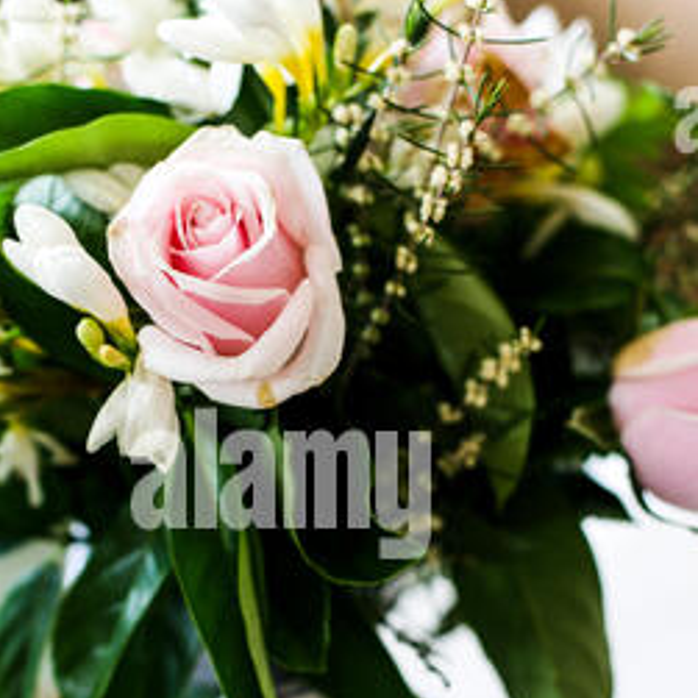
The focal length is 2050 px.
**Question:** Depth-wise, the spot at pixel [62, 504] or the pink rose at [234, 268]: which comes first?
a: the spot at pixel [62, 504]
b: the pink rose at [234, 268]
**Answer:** b: the pink rose at [234, 268]

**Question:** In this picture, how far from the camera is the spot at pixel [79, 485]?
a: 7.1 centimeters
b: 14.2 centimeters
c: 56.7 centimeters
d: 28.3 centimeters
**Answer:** c: 56.7 centimeters

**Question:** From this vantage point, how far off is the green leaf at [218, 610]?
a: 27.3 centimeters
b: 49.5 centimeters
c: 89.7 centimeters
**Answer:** b: 49.5 centimeters

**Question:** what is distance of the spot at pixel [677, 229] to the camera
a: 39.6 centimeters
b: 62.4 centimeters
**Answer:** b: 62.4 centimeters

